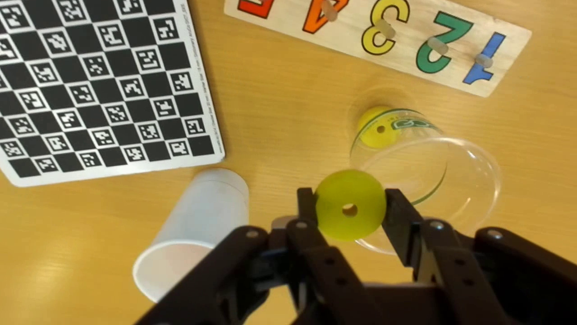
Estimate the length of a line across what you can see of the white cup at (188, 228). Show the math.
Physical size ≈ 12.6 cm
Edge pixels: (133, 276), (244, 180)
Apparent size = sqrt((244 - 133)^2 + (276 - 180)^2) = 147 px
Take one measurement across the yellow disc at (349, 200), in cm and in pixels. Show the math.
Physical size ≈ 3.7 cm
Edge pixels: (349, 169), (351, 240)
Apparent size = sqrt((351 - 349)^2 + (240 - 169)^2) = 71 px
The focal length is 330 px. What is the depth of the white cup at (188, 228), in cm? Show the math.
Distance = focal length * physical size / apparent size = 330 * 12.6 / 147 = 28.3 cm
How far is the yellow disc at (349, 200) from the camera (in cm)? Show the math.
Distance = focal length * physical size / apparent size = 330 * 3.7 / 71 = 17.2 cm
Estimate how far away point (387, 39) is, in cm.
24.2
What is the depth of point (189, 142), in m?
0.293
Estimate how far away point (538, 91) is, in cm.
27.4
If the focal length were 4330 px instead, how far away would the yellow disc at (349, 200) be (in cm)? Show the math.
Distance = focal length * physical size / apparent size = 4330 * 3.7 / 71 = 225.6 cm
